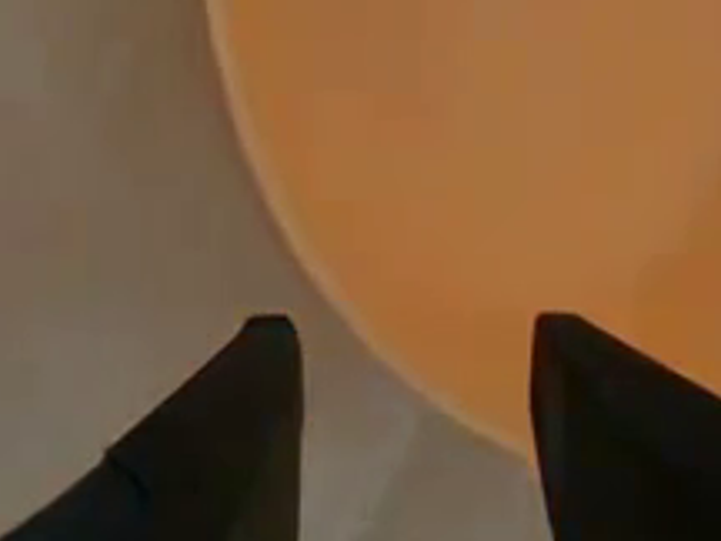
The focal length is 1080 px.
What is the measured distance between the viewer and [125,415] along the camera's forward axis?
0.215 m

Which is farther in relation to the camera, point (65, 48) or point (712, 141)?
point (712, 141)

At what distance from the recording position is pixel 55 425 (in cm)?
20.8

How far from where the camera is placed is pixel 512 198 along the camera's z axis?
0.786ft

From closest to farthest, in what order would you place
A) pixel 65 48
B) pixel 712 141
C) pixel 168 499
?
pixel 168 499
pixel 65 48
pixel 712 141

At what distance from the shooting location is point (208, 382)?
88 mm

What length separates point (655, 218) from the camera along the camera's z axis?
0.815 feet

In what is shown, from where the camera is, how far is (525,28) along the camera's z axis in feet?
0.788

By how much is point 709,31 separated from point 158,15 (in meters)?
0.127

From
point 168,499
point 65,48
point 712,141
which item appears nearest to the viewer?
point 168,499

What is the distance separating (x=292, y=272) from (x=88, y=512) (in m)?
0.162

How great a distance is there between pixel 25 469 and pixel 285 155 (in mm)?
78

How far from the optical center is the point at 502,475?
253 millimetres

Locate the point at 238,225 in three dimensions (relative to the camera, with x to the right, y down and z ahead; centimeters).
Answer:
(-2.5, -0.9, 22.1)

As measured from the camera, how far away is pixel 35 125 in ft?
0.662

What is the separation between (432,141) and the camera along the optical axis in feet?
0.760

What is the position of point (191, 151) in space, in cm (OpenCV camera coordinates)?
(-3.4, -2.4, 21.6)

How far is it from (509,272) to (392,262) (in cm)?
3.0

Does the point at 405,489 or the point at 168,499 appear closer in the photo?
the point at 168,499

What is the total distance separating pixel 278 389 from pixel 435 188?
146 mm

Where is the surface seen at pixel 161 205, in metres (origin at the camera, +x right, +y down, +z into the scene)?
(-0.040, -0.013, 0.214)

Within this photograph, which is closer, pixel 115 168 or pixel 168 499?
pixel 168 499

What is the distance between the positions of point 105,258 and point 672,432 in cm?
14.9
